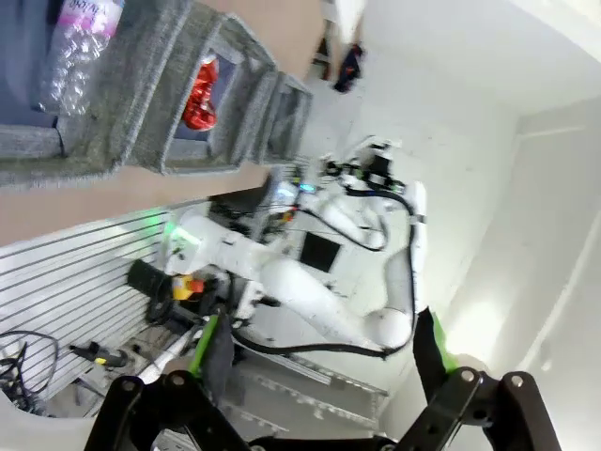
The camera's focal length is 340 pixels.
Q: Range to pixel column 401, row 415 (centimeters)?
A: Around 337.9 cm.
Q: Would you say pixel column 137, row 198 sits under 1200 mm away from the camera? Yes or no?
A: Yes.
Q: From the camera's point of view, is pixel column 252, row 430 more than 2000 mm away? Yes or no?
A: Yes.
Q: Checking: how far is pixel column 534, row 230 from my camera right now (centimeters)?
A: Around 239.1 cm.
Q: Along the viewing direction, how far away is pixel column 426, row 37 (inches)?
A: Around 102.3 in.
